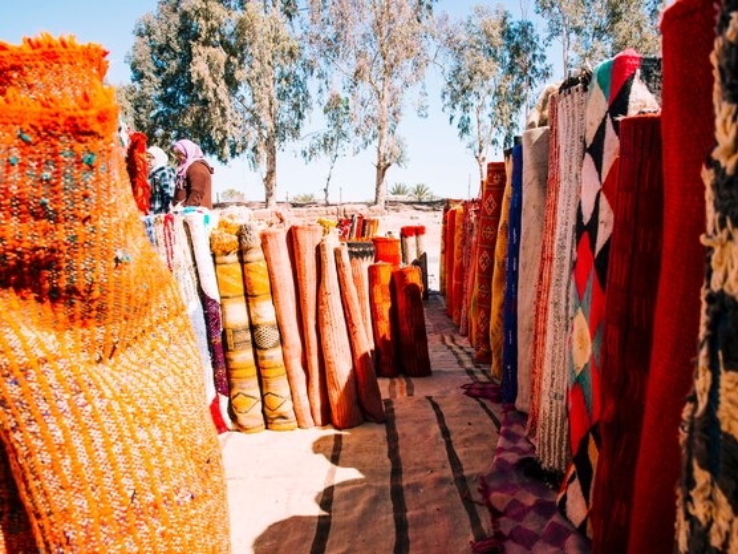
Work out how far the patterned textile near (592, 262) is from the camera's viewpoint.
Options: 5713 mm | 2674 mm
2674 mm
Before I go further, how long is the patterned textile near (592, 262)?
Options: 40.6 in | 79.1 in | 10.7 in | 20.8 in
79.1 in
